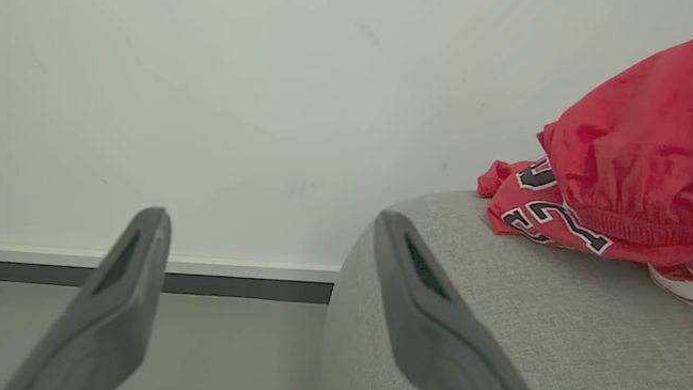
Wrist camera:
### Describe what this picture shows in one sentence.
Two gripper fingers reach toward a padded piece of furniture with sporty clothing on it, in front of a plain wall.

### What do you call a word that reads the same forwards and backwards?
A palindrome

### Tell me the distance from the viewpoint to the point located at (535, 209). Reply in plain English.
401 mm from the camera.

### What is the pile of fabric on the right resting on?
It is resting on a rounded, fabric-covered piece of furniture.

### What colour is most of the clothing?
Red

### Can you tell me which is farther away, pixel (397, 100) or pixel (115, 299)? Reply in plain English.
Pixel (397, 100) is farther.

